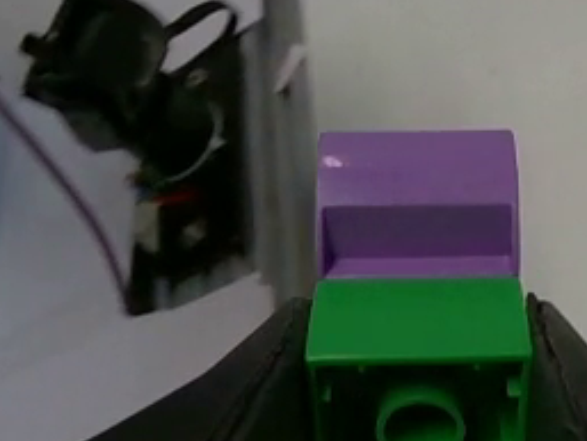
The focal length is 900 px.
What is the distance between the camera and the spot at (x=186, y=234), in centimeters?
63.7 centimeters or so.
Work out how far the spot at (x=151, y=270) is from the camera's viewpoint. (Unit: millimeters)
Maybe 645 millimeters.
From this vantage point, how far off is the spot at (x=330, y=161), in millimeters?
Around 144 millimeters.
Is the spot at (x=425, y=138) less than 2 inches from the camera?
no
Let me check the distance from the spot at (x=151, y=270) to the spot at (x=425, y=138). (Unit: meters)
Roughly 0.517 meters.
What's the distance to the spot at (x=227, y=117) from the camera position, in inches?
I'd estimate 26.5 inches.
